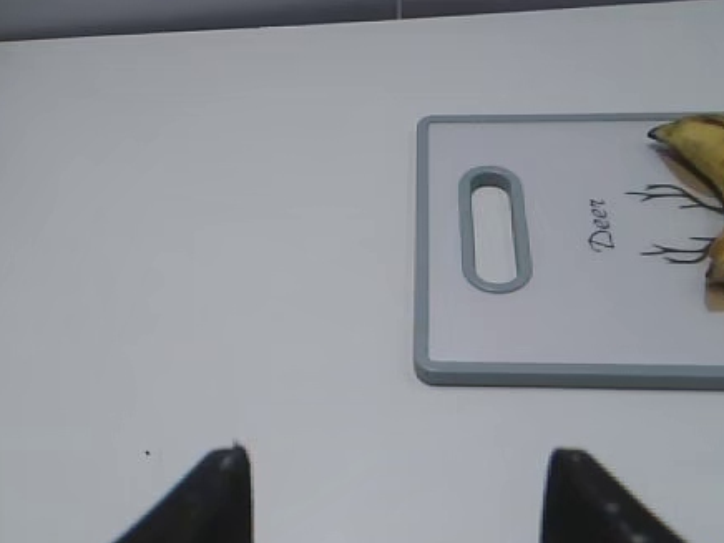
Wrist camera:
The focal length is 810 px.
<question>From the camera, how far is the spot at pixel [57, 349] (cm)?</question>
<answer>The spot at pixel [57, 349] sits about 46.4 cm away.</answer>
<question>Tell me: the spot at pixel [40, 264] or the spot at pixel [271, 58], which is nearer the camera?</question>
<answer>The spot at pixel [40, 264] is closer.</answer>
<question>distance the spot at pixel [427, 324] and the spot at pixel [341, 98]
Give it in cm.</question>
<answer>I'd say 23.5 cm.</answer>
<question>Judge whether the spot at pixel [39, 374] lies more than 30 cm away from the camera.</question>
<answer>yes</answer>
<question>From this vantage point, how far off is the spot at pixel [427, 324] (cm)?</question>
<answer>Looks like 45.4 cm.</answer>
